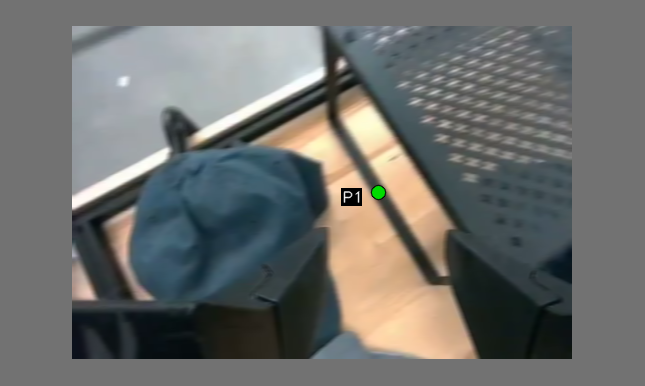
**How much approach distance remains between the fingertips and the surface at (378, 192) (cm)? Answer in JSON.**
{"estimate_cm": 24.3}

